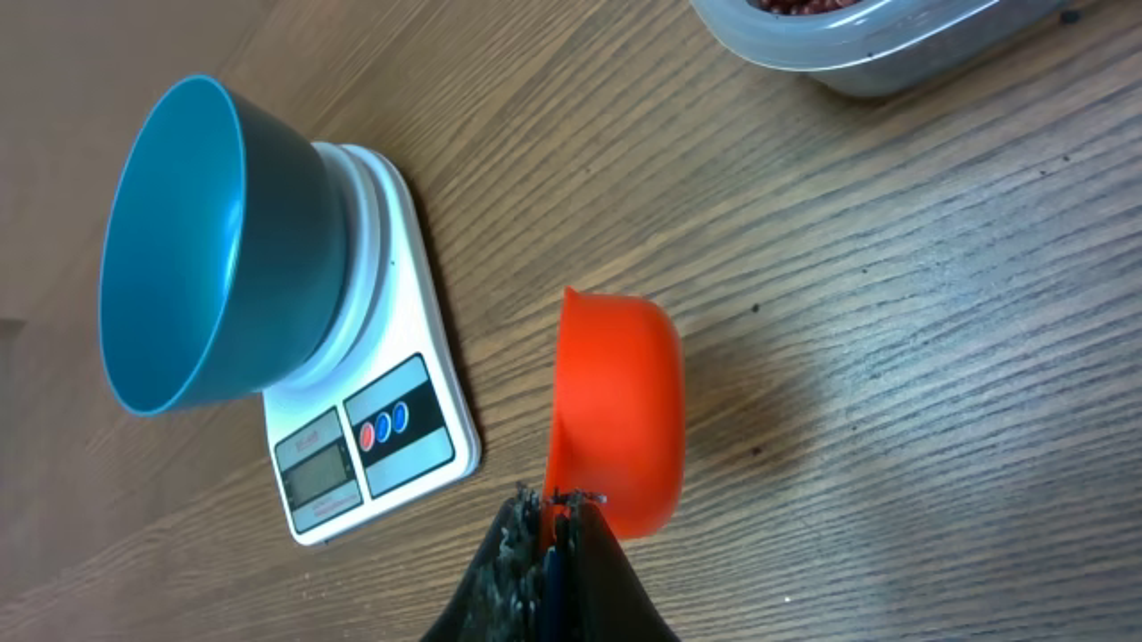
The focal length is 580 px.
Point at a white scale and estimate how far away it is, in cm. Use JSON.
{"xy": [370, 430], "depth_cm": 30.1}
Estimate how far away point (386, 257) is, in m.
0.302
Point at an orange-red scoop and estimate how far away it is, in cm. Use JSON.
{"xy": [616, 455], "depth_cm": 12.5}
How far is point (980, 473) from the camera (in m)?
0.168
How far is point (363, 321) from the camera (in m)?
0.305
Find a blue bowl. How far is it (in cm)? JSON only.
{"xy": [211, 198], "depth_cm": 34.9}
